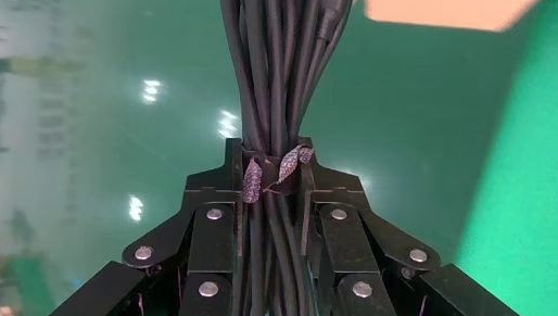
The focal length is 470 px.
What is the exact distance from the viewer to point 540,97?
411 millimetres

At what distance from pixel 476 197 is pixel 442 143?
0.193 ft

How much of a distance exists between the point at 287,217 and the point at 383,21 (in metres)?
0.408

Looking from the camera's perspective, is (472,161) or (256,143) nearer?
(256,143)

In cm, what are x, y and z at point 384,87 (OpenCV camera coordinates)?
(11.2, -7.6, 51.4)

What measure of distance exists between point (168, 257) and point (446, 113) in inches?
16.22

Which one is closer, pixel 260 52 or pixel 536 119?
pixel 260 52

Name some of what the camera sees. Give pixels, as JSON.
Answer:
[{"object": "cable", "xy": [275, 87]}]

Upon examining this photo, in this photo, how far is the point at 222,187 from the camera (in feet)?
0.463

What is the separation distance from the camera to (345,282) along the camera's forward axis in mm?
99

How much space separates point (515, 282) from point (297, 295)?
0.362m

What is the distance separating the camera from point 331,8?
0.468 feet

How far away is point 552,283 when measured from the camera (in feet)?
1.375

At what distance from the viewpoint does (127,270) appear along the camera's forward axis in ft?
0.334

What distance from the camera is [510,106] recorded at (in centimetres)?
42.8

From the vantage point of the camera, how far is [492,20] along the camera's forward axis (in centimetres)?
42.2

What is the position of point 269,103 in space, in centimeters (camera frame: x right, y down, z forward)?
(-0.3, -1.7, 14.6)

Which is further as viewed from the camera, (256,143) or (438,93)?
(438,93)
